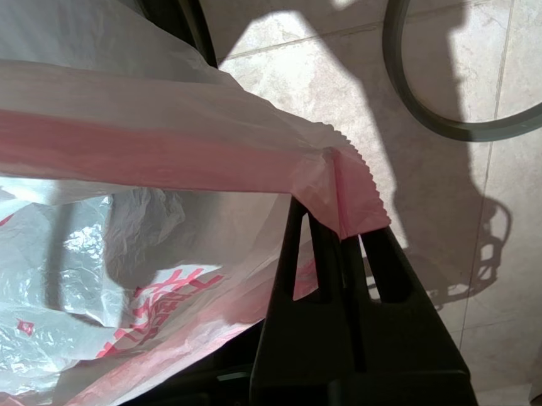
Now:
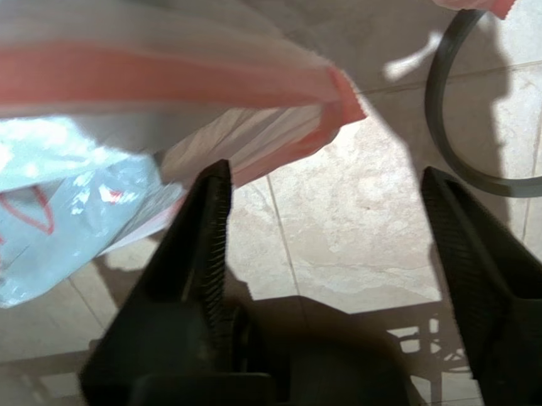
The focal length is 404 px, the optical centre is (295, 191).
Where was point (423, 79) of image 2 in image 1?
[380, 19]
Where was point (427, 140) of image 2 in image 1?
[386, 86]
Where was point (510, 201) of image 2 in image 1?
[472, 145]
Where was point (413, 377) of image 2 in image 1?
hidden
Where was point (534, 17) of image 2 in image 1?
out of view
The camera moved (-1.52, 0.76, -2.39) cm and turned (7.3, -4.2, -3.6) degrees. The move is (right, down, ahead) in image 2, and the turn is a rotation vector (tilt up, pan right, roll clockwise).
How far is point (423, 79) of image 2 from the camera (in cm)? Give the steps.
Same point in image 1: (380, 19)
Lens distortion: small
Without the rotation = (380, 19) rotated by (-7.3, 4.2, 3.6) degrees = (416, 81)
Parallax in x = 416 − 423 = -7 px, too small to triangulate
Depth ≈ 40.2 cm
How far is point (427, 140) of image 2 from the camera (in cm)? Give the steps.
Same point in image 1: (386, 86)
Lens distortion: small
Without the rotation = (386, 86) rotated by (-7.3, 4.2, 3.6) degrees = (420, 145)
Parallax in x = 420 − 427 = -7 px, too small to triangulate
Depth ≈ 43.9 cm
